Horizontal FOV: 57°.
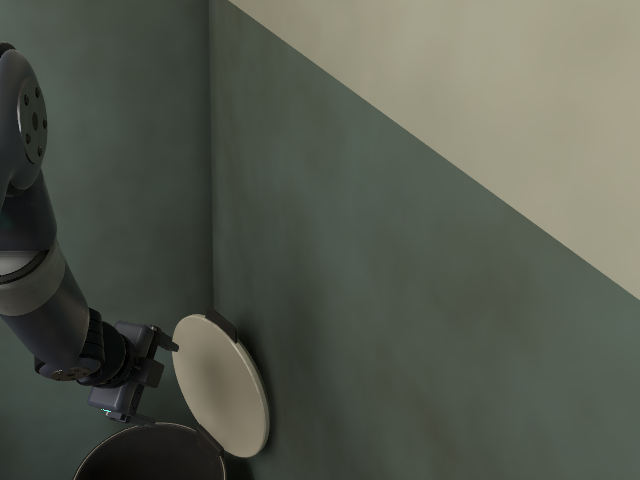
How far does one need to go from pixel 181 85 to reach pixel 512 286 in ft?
2.218

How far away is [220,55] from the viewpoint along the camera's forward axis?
83.3 cm

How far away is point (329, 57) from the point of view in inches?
20.92

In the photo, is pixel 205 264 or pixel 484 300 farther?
pixel 205 264

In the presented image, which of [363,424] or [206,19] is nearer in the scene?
[363,424]

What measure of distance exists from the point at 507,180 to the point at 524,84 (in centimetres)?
5.6

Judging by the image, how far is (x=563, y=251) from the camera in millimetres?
320

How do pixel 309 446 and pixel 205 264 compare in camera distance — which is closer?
pixel 309 446

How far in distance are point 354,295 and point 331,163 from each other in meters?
0.129

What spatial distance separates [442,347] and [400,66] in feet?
0.695

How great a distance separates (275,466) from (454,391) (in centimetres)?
57.8

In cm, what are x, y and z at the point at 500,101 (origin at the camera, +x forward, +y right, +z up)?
(34.4, 10.6, 8.1)

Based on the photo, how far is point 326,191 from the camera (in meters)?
0.585

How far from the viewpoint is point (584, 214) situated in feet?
0.993

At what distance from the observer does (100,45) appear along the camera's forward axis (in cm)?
81.2

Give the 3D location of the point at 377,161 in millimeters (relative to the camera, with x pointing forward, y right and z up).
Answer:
(484, 48, 65)

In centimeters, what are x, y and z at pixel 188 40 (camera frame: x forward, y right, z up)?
(85.9, -19.3, 29.2)

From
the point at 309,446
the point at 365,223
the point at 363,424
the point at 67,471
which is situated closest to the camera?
the point at 365,223

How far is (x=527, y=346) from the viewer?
1.174ft

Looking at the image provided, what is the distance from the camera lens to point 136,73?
852 millimetres

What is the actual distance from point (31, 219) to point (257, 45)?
366mm

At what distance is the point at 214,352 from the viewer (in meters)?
0.928

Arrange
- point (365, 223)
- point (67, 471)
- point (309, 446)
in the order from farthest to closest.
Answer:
1. point (67, 471)
2. point (309, 446)
3. point (365, 223)
